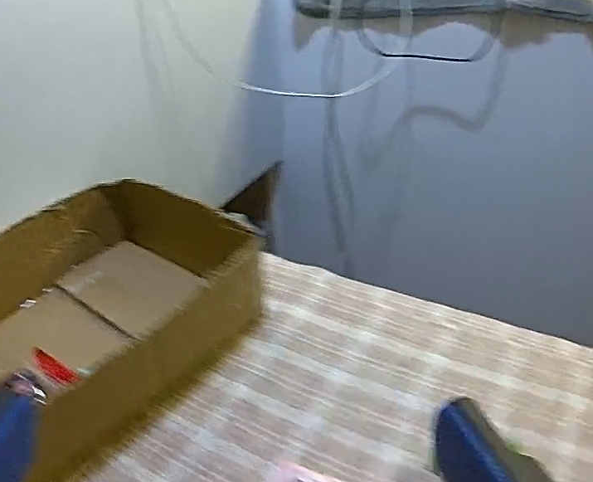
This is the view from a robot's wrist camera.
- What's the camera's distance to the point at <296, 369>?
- 311 millimetres
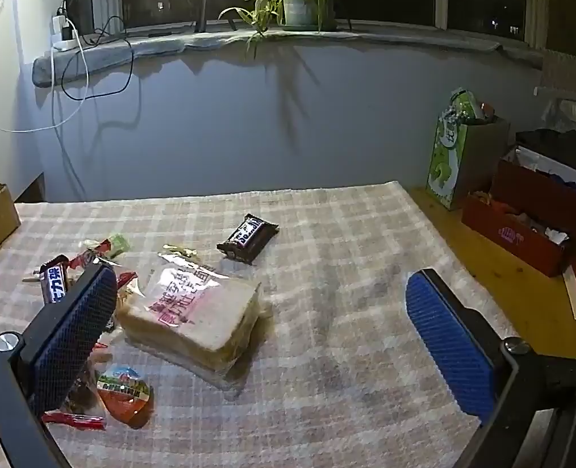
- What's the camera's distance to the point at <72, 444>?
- 189 millimetres
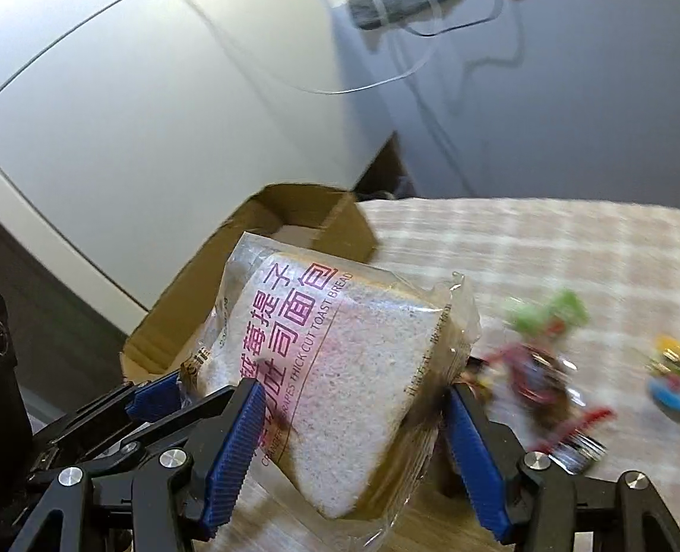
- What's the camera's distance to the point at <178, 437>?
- 112 millimetres
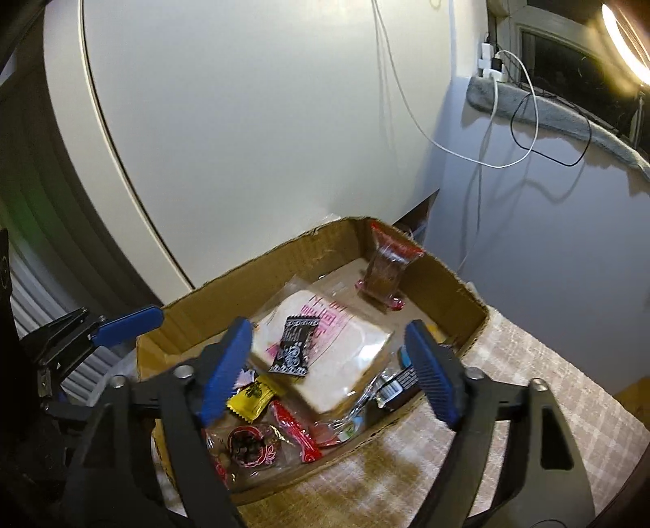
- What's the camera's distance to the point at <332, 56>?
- 236 millimetres
